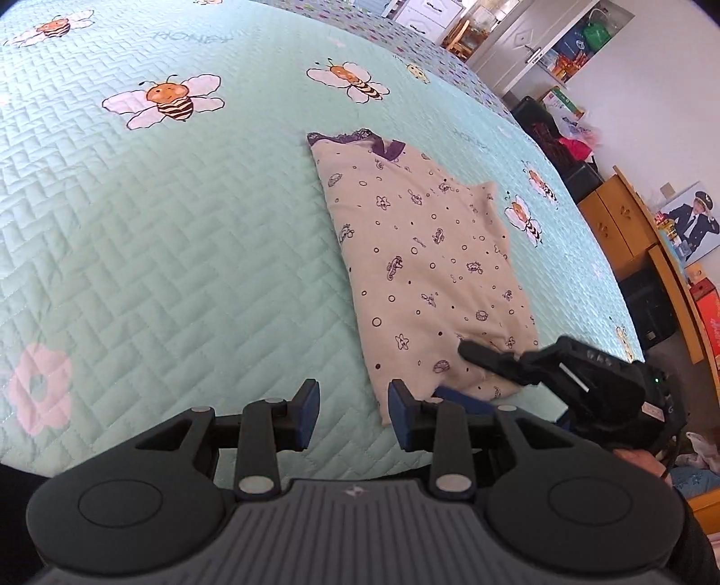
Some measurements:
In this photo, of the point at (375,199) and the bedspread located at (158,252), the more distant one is the point at (375,199).
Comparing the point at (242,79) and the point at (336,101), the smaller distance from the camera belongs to the point at (242,79).
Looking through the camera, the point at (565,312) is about 44 centimetres away.
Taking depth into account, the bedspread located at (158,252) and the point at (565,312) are 52 centimetres apart.
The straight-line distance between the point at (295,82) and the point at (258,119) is 14 centimetres.
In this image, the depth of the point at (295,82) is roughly 39 centimetres.
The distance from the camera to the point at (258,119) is 31 centimetres.
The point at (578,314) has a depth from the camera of 47 centimetres.
